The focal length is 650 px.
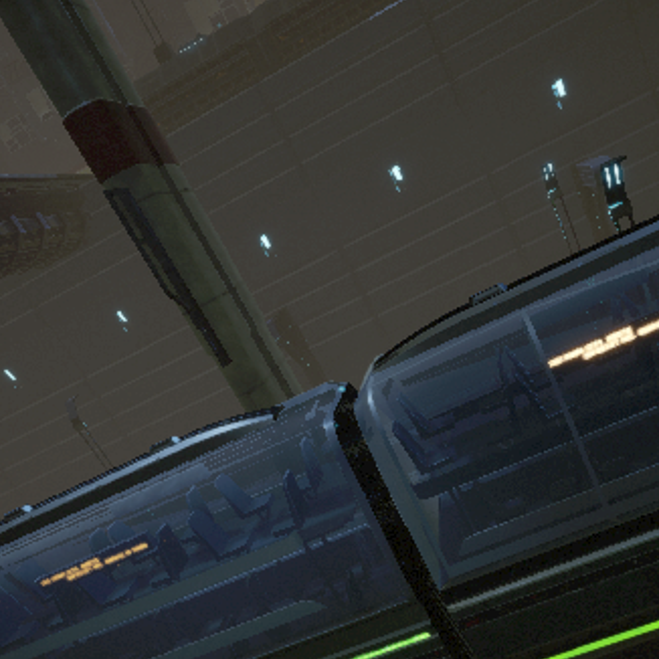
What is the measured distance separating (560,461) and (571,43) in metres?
17.4

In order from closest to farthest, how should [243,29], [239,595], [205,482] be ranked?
[239,595]
[243,29]
[205,482]

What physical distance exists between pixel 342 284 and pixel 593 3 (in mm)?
12378

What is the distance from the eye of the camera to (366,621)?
27.6 feet

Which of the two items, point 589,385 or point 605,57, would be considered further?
point 605,57

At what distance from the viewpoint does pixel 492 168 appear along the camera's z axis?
24117 mm

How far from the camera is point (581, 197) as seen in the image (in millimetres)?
22975

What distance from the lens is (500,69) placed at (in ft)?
75.5

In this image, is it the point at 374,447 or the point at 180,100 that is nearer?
the point at 374,447

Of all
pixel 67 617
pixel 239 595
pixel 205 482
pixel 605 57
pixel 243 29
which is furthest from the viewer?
pixel 205 482

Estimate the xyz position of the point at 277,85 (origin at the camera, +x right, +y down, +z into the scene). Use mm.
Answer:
(-1543, -7989, 24413)

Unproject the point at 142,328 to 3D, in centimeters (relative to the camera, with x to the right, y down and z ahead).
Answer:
(-729, 23, 2751)

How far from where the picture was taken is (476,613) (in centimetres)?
808

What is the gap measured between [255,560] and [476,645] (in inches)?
130

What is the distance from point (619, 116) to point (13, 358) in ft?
82.3

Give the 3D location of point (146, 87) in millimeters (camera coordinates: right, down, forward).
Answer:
(-6205, -8154, 25926)

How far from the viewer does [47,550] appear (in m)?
30.0

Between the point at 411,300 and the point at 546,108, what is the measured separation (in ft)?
26.4

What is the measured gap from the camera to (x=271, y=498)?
34.3 ft

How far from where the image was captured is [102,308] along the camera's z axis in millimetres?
27588

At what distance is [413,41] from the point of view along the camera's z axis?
23339 mm

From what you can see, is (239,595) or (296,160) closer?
(239,595)

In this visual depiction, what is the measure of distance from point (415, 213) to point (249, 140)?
6310 mm
